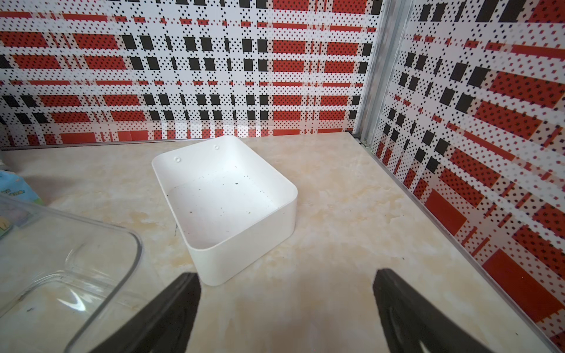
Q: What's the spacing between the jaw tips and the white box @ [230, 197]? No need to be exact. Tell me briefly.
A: It measures 223 millimetres.
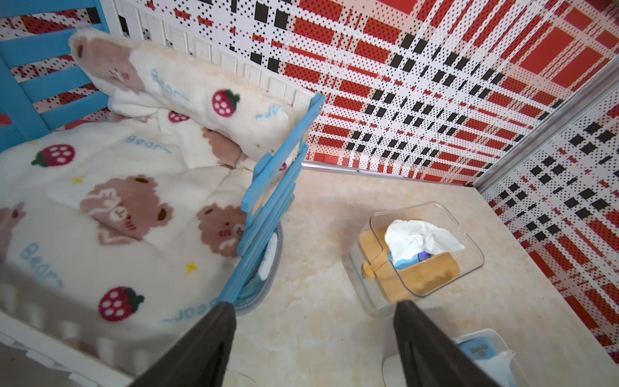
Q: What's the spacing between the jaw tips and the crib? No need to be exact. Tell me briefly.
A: It measures 145 millimetres.
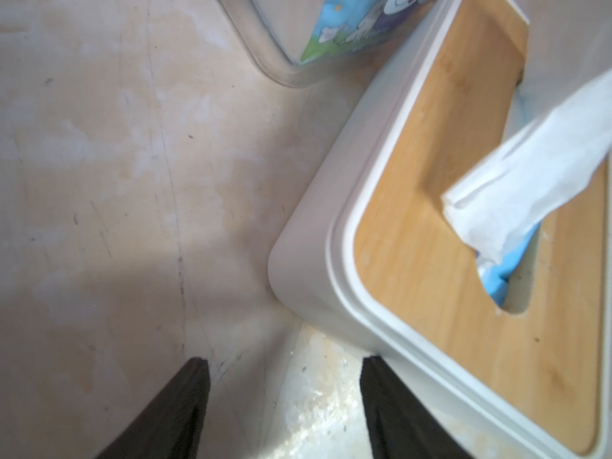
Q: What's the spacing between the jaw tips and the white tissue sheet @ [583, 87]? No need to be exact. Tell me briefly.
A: It measures 127 millimetres.
